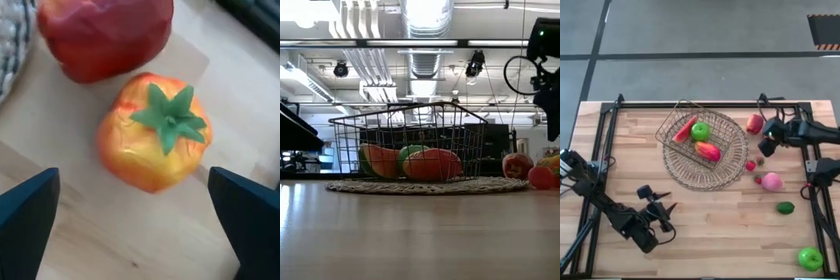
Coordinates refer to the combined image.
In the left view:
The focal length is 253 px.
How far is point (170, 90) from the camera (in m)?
0.155
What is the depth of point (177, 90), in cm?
15.6
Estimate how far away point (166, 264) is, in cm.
20.6
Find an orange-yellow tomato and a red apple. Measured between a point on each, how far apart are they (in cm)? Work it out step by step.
Orange-yellow tomato: pixel (153, 144), depth ≈ 14.8 cm
Red apple: pixel (105, 35), depth ≈ 14.9 cm
Difference in the image plane ≈ 7.0 cm
Depth difference = 14.9 - 14.8 = 0.1 cm
Straight-line distance = √(difference in the image plane² + depth difference²) = √(7.0² + 0.1²) = 7.0 cm
